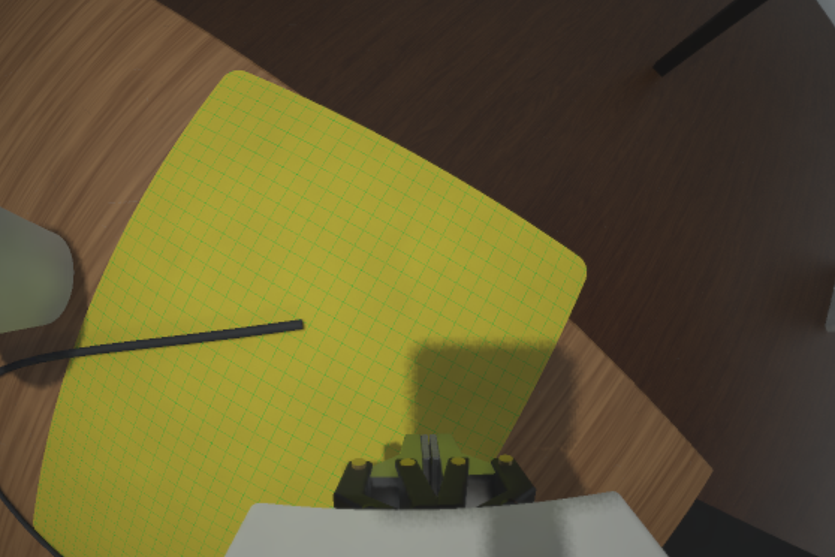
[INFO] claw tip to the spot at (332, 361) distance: 6.1 cm
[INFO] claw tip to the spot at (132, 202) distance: 18.4 cm
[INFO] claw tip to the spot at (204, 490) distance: 11.6 cm
